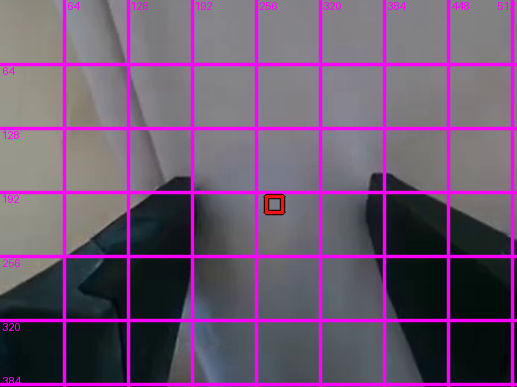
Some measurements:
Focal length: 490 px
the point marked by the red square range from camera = 4.4 inches
